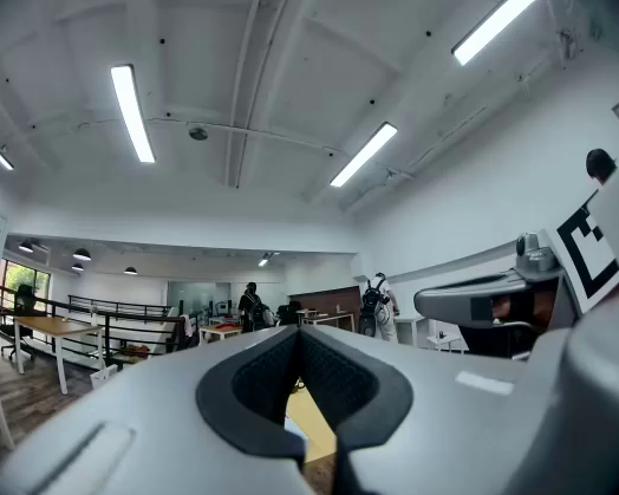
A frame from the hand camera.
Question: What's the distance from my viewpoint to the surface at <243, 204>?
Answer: approximately 333.0 cm

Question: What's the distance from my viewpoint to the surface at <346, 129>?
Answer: approximately 238.7 cm

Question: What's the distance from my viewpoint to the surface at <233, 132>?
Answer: approximately 223.2 cm

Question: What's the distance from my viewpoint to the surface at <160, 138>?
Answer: approximately 206.5 cm

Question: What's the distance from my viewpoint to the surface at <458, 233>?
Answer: approximately 239.0 cm

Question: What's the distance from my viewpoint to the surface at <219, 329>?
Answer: approximately 310.3 cm

